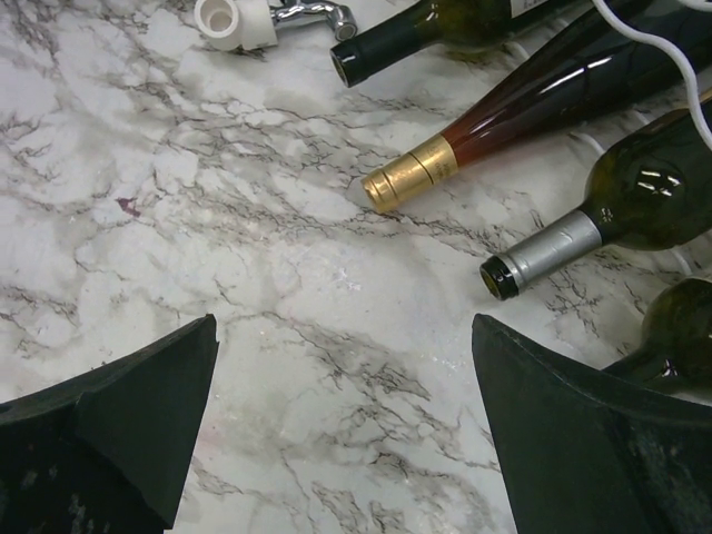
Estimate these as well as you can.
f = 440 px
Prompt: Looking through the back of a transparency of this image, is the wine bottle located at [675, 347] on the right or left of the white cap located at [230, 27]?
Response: left

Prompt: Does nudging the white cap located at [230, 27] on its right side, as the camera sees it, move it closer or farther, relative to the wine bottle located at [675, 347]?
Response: farther

